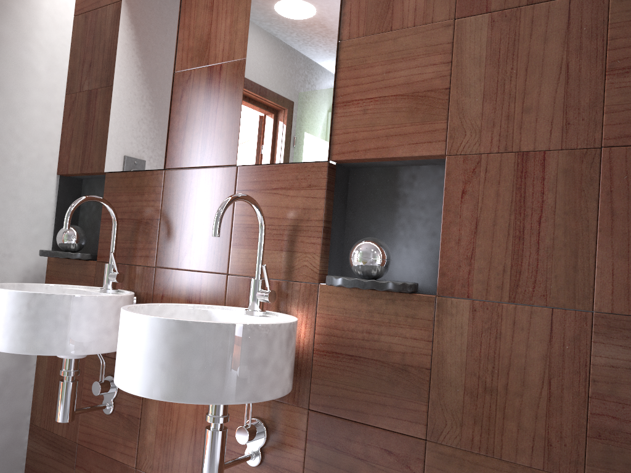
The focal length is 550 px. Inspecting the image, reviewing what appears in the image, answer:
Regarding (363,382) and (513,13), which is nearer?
(513,13)

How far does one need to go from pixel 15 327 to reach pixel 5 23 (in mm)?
1160

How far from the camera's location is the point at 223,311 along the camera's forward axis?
4.84ft

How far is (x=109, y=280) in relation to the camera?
1.78m

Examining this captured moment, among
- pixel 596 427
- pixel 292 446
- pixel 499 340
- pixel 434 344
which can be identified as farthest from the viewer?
pixel 292 446

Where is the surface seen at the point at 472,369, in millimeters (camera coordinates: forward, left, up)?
(1159, -334, -282)

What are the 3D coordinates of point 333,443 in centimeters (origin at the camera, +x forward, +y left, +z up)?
(133, -4, -50)

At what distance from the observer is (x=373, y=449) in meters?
1.27

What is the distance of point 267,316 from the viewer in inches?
55.8

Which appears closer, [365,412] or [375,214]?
[365,412]

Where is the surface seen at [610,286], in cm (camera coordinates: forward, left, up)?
(103, -55, -9)

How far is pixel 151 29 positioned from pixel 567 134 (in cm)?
141

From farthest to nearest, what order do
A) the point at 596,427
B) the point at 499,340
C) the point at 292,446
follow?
the point at 292,446 > the point at 499,340 > the point at 596,427

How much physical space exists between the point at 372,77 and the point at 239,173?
0.48 metres

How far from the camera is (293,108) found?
1491 mm

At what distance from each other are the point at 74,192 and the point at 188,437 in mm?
1135

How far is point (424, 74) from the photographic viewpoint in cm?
129

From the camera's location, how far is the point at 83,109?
2.06m

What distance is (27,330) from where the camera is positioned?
1458 millimetres

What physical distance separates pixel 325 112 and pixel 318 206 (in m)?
0.25

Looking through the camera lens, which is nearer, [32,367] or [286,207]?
[286,207]

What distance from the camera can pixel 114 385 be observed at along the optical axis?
1.80m

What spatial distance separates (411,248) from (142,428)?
1.03 metres
